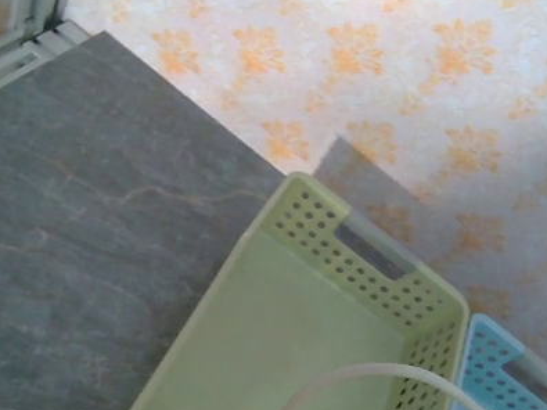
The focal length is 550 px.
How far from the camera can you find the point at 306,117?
55.6 cm

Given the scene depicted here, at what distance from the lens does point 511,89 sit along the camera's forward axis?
0.462 meters

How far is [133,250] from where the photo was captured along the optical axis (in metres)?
0.458

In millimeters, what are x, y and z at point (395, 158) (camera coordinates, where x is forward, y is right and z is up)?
(542, 120, 45)

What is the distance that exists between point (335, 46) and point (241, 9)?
95 millimetres

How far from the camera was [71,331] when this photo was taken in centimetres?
39.3

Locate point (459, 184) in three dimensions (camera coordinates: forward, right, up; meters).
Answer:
(0.530, 0.180, 0.019)

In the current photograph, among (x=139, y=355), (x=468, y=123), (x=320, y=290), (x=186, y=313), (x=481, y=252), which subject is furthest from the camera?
(x=481, y=252)

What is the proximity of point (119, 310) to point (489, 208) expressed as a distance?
1.175 ft

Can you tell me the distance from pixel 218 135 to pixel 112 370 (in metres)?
0.283

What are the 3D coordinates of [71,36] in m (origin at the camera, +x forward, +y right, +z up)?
(0.584, -0.211, 0.174)

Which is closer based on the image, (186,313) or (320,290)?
(186,313)

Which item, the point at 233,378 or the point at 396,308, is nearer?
the point at 233,378

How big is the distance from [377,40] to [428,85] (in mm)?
59

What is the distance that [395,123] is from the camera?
1.711ft

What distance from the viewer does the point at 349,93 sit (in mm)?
524

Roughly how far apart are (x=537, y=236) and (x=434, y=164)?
4.91 inches

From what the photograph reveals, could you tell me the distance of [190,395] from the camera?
1.321 feet

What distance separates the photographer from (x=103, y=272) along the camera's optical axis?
0.432 m

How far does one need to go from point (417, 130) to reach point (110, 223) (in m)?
0.292

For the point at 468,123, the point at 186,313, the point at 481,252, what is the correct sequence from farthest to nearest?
the point at 481,252
the point at 468,123
the point at 186,313

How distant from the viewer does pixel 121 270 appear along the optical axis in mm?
441

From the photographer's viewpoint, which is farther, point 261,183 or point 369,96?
point 261,183
